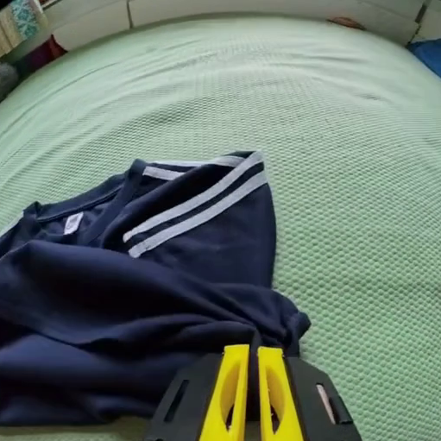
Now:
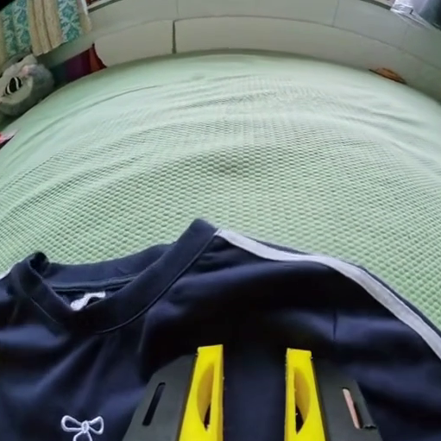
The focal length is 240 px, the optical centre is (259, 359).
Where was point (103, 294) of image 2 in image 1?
[82, 214]
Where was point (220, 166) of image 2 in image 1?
[160, 118]
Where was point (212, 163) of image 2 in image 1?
[154, 117]
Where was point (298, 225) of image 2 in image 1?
[211, 146]
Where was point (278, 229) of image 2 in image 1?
[196, 151]
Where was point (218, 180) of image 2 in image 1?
[158, 128]
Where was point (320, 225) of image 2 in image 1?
[228, 143]
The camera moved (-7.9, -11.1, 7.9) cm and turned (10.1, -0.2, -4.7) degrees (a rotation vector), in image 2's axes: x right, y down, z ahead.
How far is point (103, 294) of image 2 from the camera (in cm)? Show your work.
In image 1: (82, 214)
Lens distortion: too large to triangulate
Depth ≈ 18.3 cm
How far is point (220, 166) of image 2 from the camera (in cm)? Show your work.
In image 1: (160, 118)
Lens distortion: too large to triangulate
Depth ≈ 23.1 cm
